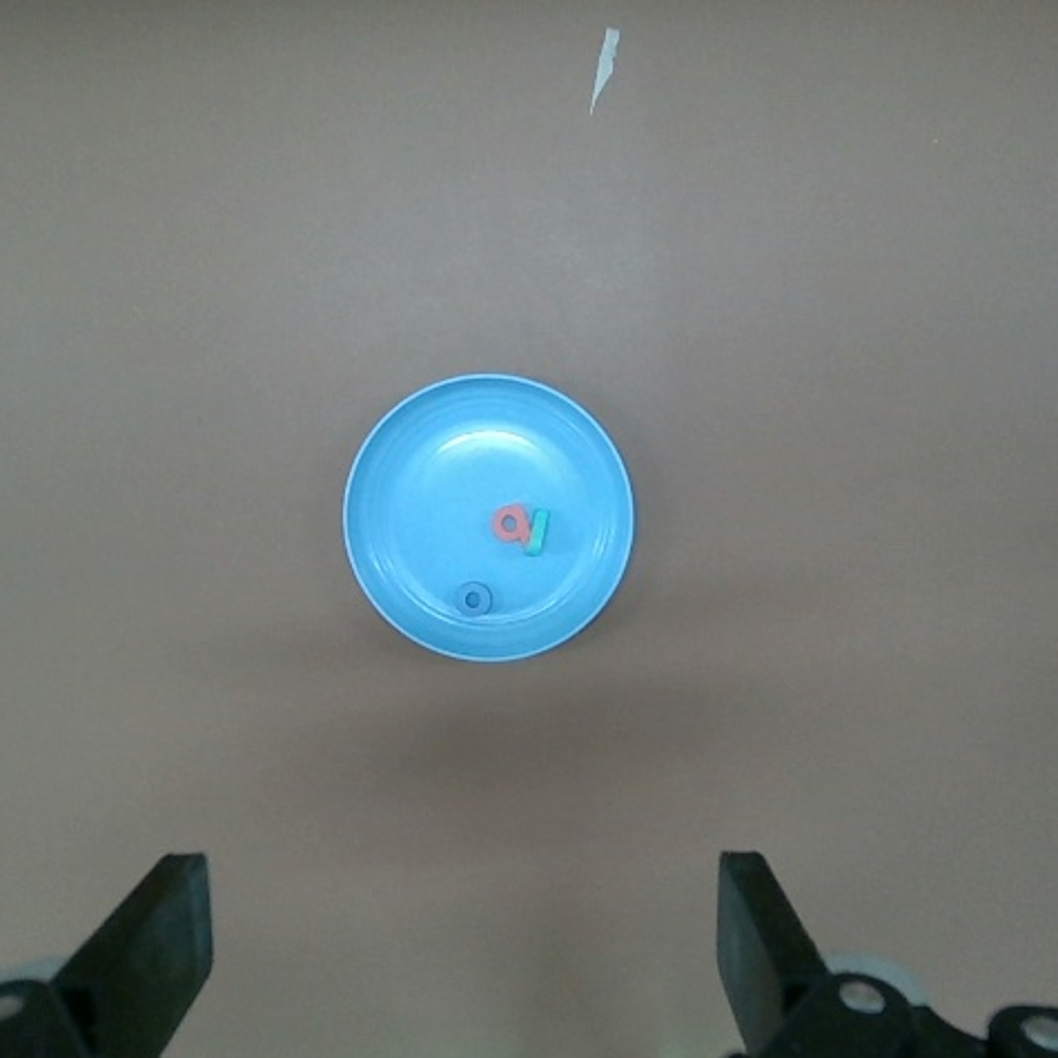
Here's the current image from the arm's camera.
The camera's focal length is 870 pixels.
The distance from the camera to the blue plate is 605 mm.
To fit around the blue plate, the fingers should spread 198 mm.
